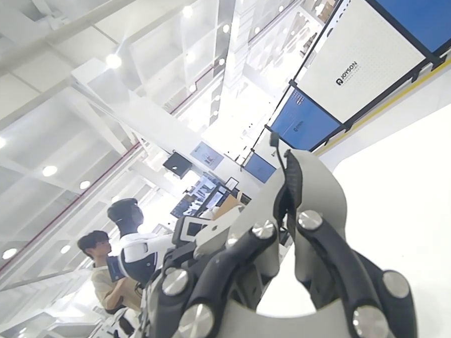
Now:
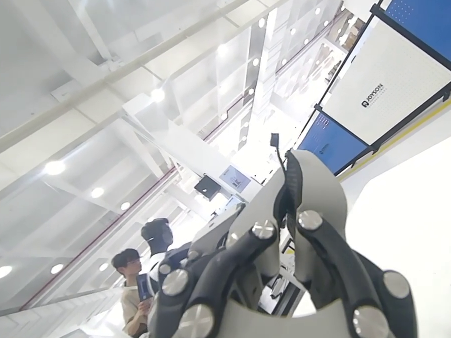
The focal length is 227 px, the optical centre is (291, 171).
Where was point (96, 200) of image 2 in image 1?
[49, 179]
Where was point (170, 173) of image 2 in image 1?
[134, 150]
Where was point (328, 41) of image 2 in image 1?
[304, 9]
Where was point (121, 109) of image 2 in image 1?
[70, 75]
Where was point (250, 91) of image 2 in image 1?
[221, 61]
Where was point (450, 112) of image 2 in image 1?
[418, 93]
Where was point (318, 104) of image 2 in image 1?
[294, 79]
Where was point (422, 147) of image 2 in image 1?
[391, 126]
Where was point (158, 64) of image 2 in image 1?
[111, 24]
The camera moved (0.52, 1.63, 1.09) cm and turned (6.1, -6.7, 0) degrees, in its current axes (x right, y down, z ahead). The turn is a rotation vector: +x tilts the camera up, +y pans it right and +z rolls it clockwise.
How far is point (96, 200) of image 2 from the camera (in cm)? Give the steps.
In image 1: (49, 179)
Lens distortion: too large to triangulate
Depth ≈ 642.8 cm
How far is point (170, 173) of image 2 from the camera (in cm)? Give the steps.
In image 1: (134, 150)
Lens distortion: small
Without the rotation = (134, 150) rotated by (-6.1, 6.7, 0) degrees = (171, 175)
Shift in y = 175 - 173 = 2 px, too small to triangulate
Depth ≈ 784.9 cm
